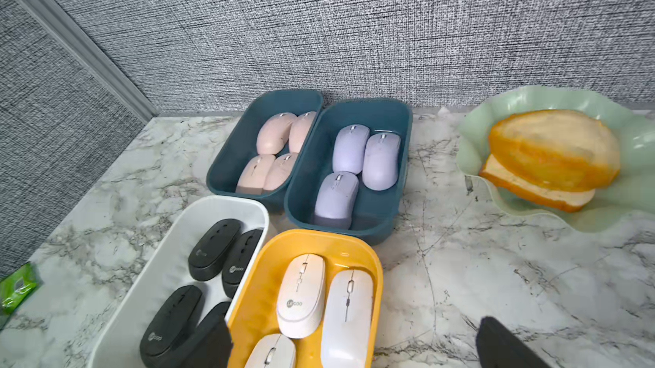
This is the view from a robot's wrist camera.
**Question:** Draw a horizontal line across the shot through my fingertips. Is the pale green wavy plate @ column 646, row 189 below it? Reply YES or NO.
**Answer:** NO

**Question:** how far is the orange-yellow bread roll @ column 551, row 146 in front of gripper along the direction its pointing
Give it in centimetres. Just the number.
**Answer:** 23.0

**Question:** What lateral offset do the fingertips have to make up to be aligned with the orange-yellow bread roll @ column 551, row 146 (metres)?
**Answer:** right by 0.229

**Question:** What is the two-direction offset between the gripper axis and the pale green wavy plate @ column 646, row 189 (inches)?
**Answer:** right by 12.5 and down by 1.4

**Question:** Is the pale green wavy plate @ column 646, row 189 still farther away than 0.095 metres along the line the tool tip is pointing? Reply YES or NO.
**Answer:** YES

